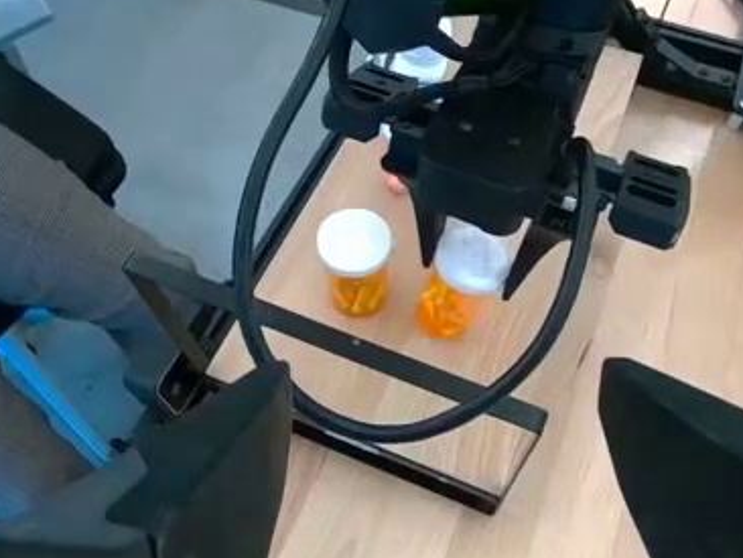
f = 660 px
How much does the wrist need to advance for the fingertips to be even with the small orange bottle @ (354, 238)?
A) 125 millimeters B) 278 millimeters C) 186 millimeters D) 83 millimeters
B
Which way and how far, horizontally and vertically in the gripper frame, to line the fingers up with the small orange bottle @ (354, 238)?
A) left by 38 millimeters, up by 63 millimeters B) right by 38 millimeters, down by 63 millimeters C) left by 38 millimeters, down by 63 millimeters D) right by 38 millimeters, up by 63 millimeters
C
